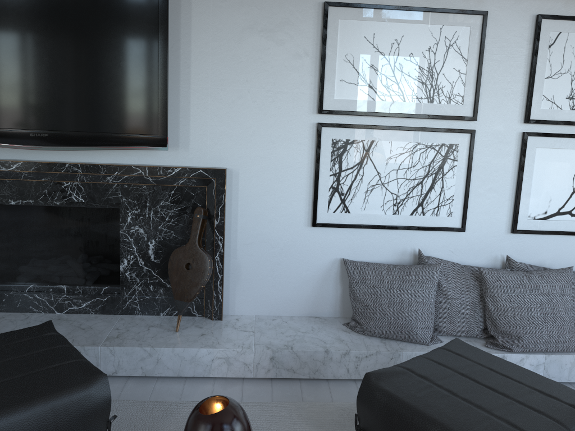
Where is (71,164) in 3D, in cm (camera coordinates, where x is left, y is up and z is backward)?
(102, 15, -234)

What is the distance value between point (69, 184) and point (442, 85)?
6.13ft

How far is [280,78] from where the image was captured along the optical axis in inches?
94.7

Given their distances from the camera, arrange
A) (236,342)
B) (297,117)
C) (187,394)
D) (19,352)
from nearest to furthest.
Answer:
(19,352), (187,394), (236,342), (297,117)

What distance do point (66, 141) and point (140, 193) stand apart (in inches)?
16.1

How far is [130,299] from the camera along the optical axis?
2506mm

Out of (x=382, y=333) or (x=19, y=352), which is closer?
(x=19, y=352)

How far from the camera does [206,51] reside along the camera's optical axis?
7.77ft

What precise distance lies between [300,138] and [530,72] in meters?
1.18

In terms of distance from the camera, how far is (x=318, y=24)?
2.38 m

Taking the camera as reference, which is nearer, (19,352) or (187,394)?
(19,352)

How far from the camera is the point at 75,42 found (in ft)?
7.27

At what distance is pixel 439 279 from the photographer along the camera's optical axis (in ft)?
8.03

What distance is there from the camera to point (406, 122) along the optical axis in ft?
8.10

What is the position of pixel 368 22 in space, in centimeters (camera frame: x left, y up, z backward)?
(-39, 82, -237)

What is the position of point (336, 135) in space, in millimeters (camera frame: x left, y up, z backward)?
(-242, 295, -2447)

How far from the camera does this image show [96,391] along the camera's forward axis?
150cm

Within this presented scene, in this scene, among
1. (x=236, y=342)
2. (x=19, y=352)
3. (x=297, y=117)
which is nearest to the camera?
(x=19, y=352)

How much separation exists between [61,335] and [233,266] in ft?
3.05

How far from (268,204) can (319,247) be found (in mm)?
344

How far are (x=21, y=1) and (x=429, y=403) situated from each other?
7.45 ft

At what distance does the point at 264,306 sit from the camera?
2584mm
